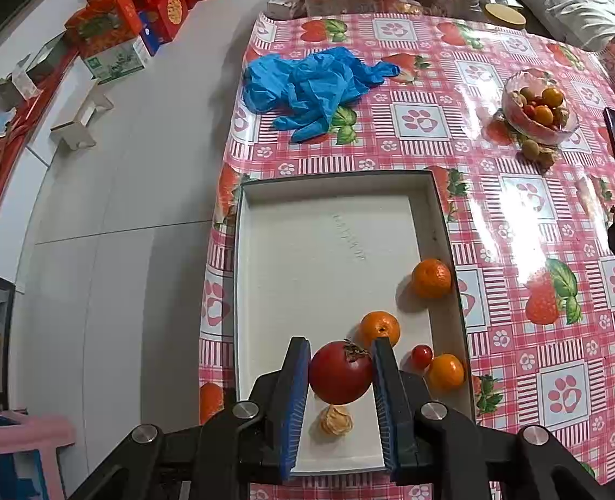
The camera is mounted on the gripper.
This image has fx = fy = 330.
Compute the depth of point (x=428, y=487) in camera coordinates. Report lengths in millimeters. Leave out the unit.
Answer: 247
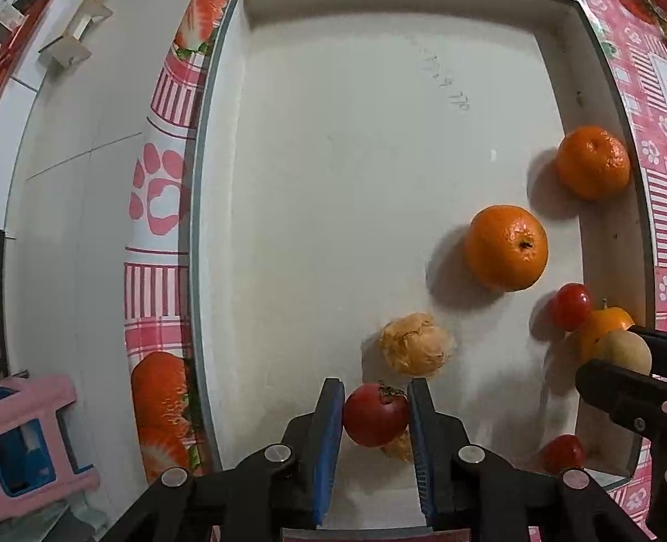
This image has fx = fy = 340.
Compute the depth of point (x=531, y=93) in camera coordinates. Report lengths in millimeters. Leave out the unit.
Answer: 153
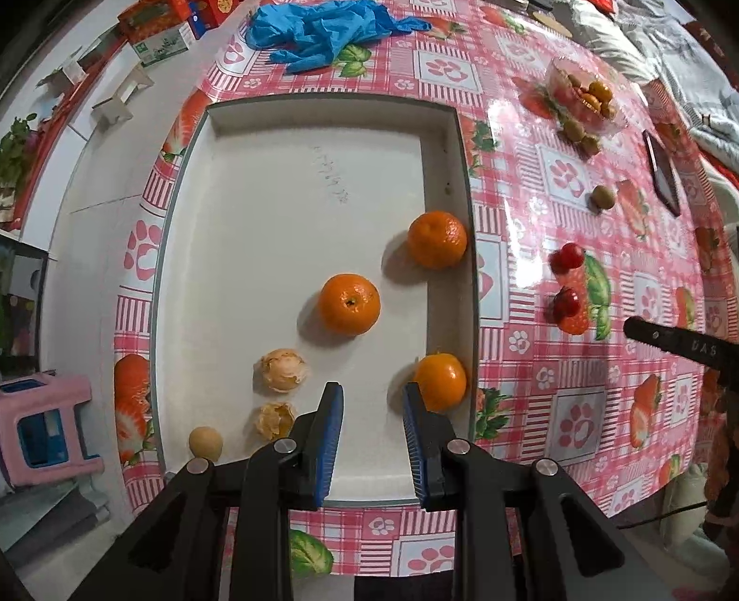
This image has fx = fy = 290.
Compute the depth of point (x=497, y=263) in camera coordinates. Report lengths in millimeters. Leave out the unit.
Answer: 211
